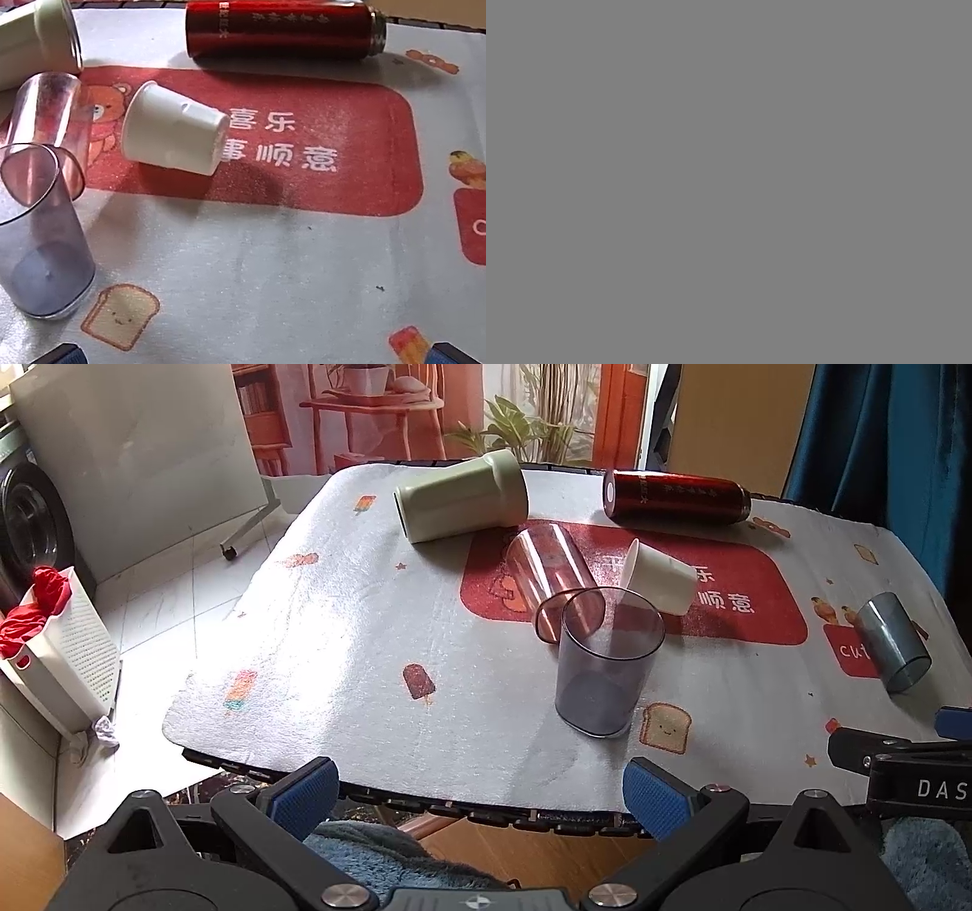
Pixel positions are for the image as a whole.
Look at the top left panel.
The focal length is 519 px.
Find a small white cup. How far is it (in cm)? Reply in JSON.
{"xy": [173, 134], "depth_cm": 35.9}
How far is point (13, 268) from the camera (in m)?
0.27
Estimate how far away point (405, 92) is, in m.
0.47
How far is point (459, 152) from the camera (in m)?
0.41
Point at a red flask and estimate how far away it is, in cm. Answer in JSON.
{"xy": [284, 28], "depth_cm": 47.0}
